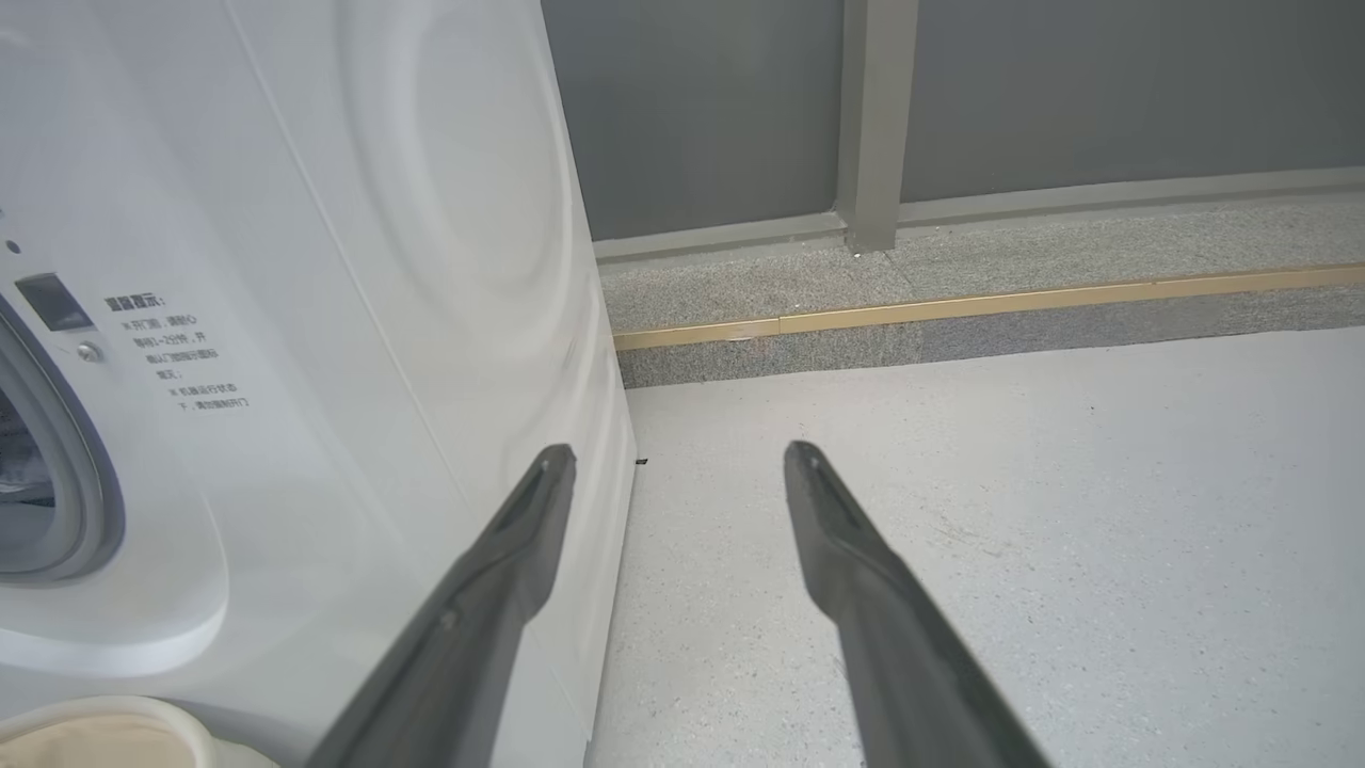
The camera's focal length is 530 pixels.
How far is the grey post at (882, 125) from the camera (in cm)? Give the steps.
True size ~ 10.8 cm
Opposite edges: (840, 124), (906, 127)
Apparent size = sqrt((906 - 840)**2 + (127 - 124)**2) = 66 px
Depth = focal length * true size / apparent size = 530 * 10.8 / 66 = 86.7 cm
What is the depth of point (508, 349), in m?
0.353
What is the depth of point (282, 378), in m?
0.182
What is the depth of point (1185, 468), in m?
0.629
